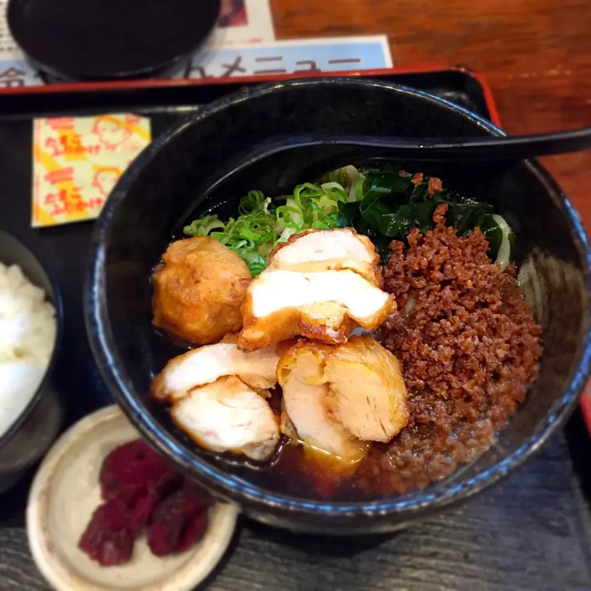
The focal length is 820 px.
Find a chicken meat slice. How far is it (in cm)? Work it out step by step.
Position in the image: (309, 306)
Opposite edges: (243, 314), (393, 299)
Apparent size = sqrt((393 - 243)^2 + (314 - 299)^2) = 151 px
True size: about 5.8 cm
Depth = focal length * true size / apparent size = 820 * 5.8 / 151 = 31.5 cm
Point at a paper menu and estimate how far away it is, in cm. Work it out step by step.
Position in the image: (292, 57)
Opposite edges: (177, 74), (388, 50)
Apparent size = sqrt((388 - 177)^2 + (74 - 50)^2) = 212 px
True size: about 12.8 cm
Depth = focal length * true size / apparent size = 820 * 12.8 / 212 = 49.5 cm
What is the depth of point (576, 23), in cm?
50.6
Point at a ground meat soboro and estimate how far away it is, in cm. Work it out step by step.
Position in the image: (451, 355)
Opposite edges: (431, 481), (476, 229)
Apparent size = sqrt((476 - 431)^2 + (481 - 229)^2) = 256 px
True size: about 10.0 cm
Depth = focal length * true size / apparent size = 820 * 10.0 / 256 = 32.0 cm
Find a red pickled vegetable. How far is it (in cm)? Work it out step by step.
Position in the image: (143, 507)
Opposite edges: (78, 543), (192, 484)
Apparent size = sqrt((192 - 78)^2 + (543 - 484)^2) = 128 px
True size: about 5.6 cm
Depth = focal length * true size / apparent size = 820 * 5.6 / 128 = 35.9 cm
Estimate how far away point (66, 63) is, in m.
0.475
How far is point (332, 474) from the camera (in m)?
0.323
